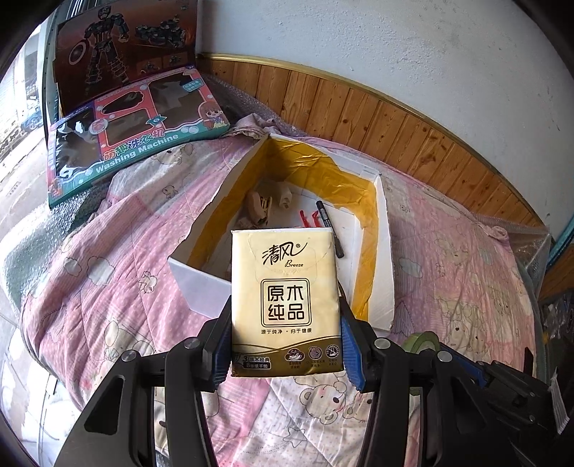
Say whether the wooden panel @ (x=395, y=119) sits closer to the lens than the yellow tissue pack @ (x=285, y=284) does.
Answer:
Nope
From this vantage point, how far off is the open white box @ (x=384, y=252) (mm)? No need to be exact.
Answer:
263
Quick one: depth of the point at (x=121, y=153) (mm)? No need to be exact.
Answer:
350
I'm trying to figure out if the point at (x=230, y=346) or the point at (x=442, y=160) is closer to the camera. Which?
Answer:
point at (x=230, y=346)
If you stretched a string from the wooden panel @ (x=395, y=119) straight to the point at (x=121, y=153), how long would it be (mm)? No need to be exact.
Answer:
730
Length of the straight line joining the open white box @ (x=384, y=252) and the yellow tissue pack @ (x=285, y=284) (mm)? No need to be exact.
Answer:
204
